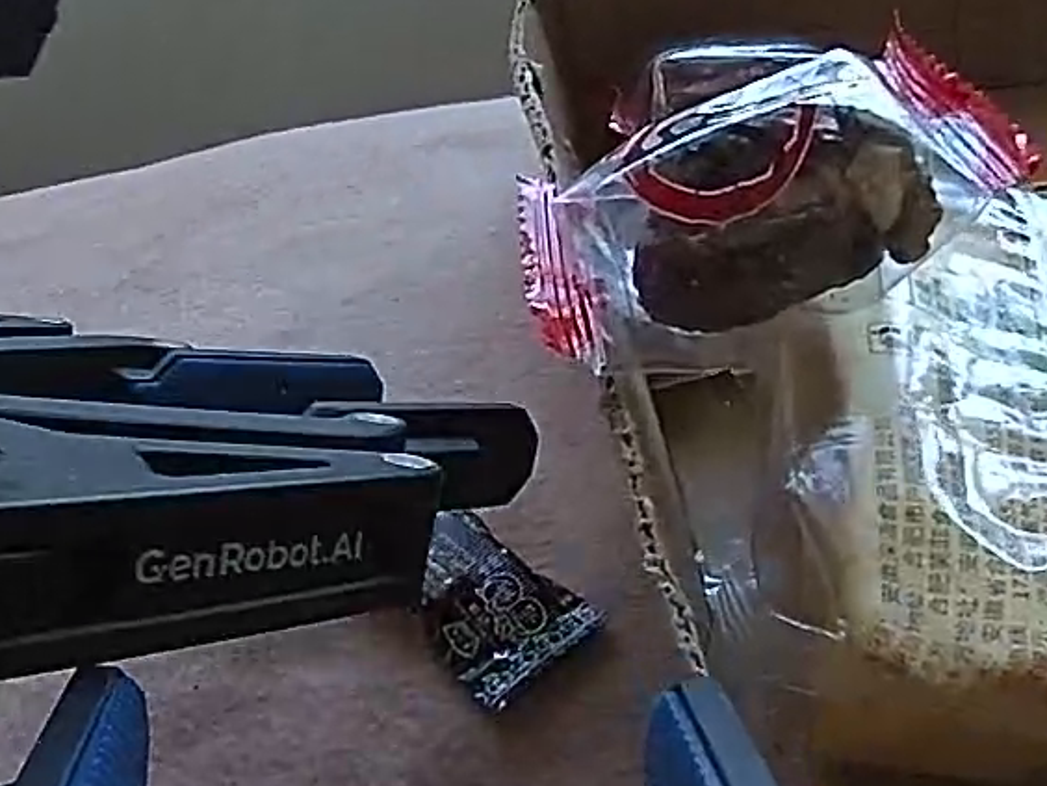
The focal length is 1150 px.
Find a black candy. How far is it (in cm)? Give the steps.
Pixel: (509, 621)
Edges: (432, 644), (532, 567)
Apparent size = sqrt((532 - 432)^2 + (644 - 567)^2) = 126 px
Real size ≈ 2.4 cm
Depth = focal length * real size / apparent size = 1150 * 2.4 / 126 = 21.9 cm
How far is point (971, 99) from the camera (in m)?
0.150
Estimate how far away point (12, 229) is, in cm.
38.4
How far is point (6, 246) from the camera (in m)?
0.374
